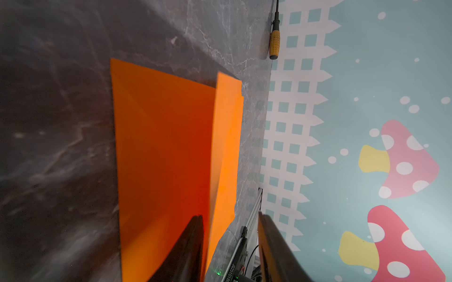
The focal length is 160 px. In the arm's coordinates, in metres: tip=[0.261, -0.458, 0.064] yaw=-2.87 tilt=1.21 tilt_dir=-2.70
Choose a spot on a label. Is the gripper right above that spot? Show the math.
Label: pixel (232, 271)
Going straight down, the gripper lands at: (165, 205)
Offset right in the picture ≈ 0.131 m
Offset up in the picture ≈ -0.243 m
Picture right, in the arm's axes = (cos(yaw), sin(yaw)) = (cos(-2.87), sin(-2.87)) = (-0.963, -0.268)
Picture up, in the arm's axes = (-sin(yaw), cos(yaw)) = (0.268, -0.963)
Move = offset right · picture right + offset up · picture up = 0.131 · (-0.963, -0.268) + (-0.243) · (0.268, -0.963) = (-0.191, 0.199) m
Target = tip + move = (0.261, -0.458) + (-0.191, 0.199) = (0.070, -0.259) m
Distance to move = √((-0.191)² + 0.199²) = 0.276 m
Lined up (within 0.02 m)? 0.276 ≥ 0.02, so no
